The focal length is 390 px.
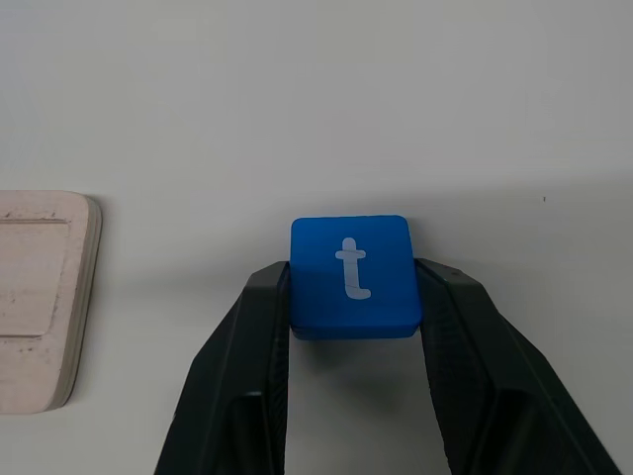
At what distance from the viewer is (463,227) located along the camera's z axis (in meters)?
0.115

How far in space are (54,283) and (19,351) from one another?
1.8 cm

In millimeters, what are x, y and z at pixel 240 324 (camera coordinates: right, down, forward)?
(-12, 15, 69)

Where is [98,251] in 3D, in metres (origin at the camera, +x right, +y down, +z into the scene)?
(-0.061, 0.004, 0.112)

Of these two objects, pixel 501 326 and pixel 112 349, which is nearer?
pixel 501 326

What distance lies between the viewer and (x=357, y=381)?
0.100 metres

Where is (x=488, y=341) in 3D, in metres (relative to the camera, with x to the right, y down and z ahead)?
(0.029, 0.017, 0.064)

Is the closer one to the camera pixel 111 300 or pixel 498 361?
pixel 498 361

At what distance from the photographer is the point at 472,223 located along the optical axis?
115 millimetres

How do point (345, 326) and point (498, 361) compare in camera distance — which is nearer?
point (498, 361)

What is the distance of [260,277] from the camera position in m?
0.087

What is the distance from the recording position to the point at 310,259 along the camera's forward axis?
0.313ft

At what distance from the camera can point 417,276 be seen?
3.61 inches

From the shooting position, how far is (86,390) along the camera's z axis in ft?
0.329

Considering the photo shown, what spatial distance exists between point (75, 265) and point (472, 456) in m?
0.102

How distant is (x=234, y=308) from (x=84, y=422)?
2.32 inches

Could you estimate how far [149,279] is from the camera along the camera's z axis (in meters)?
0.109

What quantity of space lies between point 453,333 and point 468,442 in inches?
0.71

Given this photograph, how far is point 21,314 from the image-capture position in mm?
103

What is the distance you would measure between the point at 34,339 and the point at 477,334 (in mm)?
103

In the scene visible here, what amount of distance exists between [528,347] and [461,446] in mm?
21
